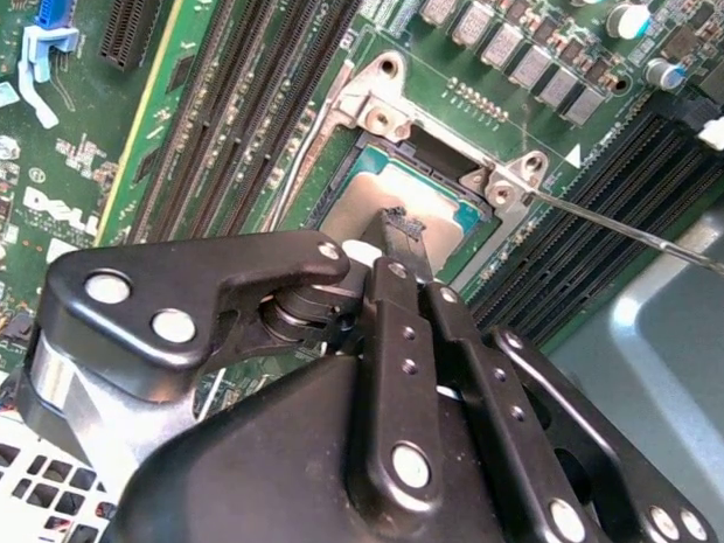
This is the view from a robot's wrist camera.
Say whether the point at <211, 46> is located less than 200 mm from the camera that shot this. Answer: Yes.
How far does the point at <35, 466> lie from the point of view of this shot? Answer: That's 234 mm.
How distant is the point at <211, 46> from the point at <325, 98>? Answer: I'd say 34 mm.
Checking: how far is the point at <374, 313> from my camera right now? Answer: Somewhere near 97 mm.
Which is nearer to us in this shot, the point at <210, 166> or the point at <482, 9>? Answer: Going with the point at <482, 9>.
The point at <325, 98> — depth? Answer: Roughly 137 mm.
